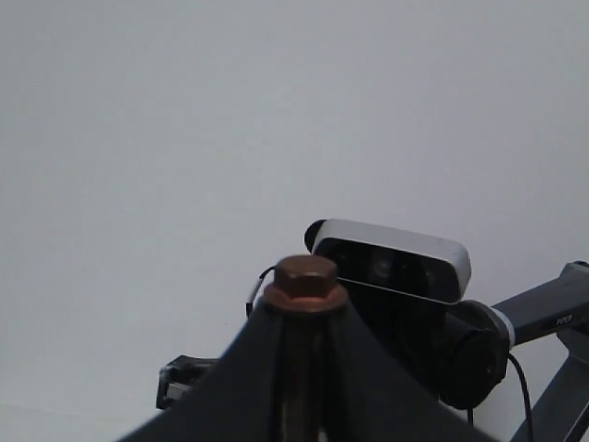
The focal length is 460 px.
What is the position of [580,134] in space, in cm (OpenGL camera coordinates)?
(36.0, 11.0, -59.0)

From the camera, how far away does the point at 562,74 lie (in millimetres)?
577

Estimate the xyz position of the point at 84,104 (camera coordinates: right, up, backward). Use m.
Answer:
(-0.273, 0.152, -0.603)

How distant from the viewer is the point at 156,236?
64.1cm

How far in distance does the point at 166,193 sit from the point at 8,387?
14.76 inches

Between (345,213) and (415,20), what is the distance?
0.256m

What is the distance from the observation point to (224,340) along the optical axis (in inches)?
26.57

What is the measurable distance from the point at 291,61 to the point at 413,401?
1.837 feet

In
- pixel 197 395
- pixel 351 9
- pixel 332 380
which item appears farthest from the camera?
pixel 351 9

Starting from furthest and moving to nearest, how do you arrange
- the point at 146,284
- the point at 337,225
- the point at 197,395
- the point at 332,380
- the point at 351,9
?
1. the point at 146,284
2. the point at 351,9
3. the point at 337,225
4. the point at 332,380
5. the point at 197,395

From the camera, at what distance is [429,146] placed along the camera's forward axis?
0.599 metres

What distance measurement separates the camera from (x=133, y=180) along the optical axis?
2.047 feet

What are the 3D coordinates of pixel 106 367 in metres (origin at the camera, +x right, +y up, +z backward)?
(-0.271, -0.210, -0.684)

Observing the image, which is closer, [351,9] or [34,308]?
[351,9]

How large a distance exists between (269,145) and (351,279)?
1.292ft

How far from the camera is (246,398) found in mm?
74

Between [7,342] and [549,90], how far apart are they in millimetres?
808

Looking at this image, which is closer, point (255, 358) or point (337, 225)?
point (255, 358)

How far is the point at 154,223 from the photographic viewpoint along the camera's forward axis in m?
0.637

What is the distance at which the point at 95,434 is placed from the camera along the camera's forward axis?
2.178 feet

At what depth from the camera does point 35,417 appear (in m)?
0.672

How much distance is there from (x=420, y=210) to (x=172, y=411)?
571 mm

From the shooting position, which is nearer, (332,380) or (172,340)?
(332,380)
